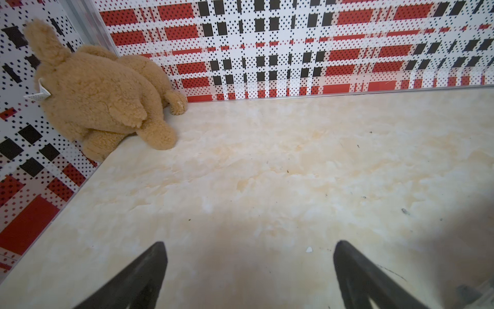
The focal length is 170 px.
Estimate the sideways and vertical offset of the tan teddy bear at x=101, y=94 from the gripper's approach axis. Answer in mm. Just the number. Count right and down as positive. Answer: (-196, -49)
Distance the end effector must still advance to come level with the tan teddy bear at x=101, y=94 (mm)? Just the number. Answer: 179
